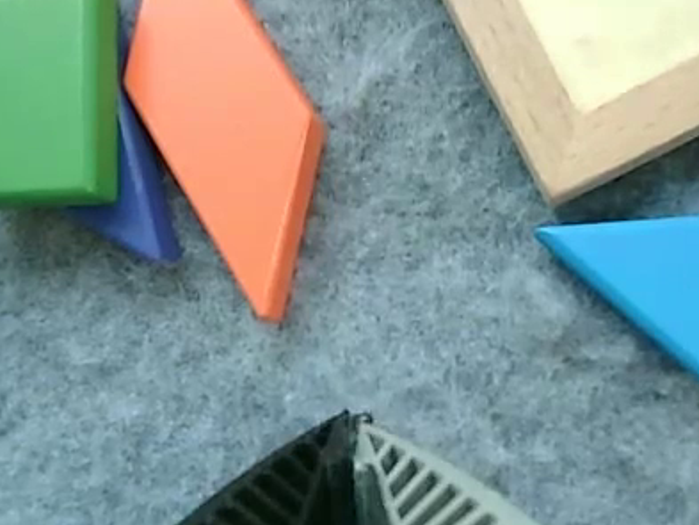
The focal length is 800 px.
What is the depth value of pixel [664, 162] (inches)? Digits only.
Answer:
4.8
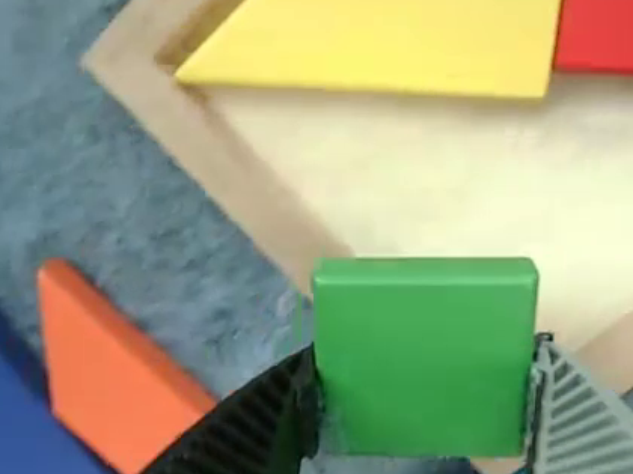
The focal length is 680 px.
What is the depth value of pixel [543, 146] (inches)? Digits only.
Answer:
4.9
